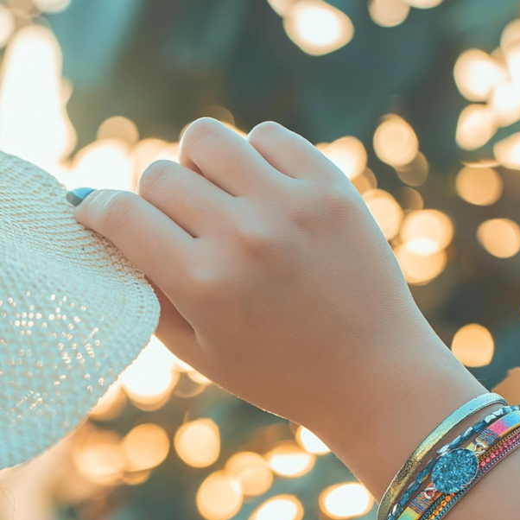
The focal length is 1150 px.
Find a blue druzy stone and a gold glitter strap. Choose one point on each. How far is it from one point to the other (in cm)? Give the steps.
Blue druzy stone: pixel (454, 471), depth ≈ 39.0 cm
Gold glitter strap: pixel (428, 447), depth ≈ 39.8 cm
Offset across the image ≈ 1.1 cm
Depth offset = 39.8 - 39.0 = 0.8 cm
Total distance = √(offset across the image² + depth offset²) = √(1.1² + 0.8²) = 1.4 cm
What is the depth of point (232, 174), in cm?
41.7
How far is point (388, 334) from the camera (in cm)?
41.2
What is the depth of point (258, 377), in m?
0.417
